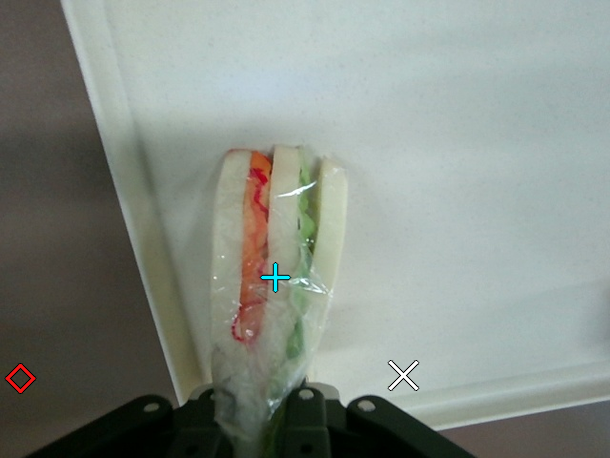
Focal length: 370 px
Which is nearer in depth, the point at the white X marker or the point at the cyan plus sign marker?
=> point at the cyan plus sign marker
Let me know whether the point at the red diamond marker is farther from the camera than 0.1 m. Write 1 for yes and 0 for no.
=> 1
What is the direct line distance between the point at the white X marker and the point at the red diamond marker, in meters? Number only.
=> 0.211
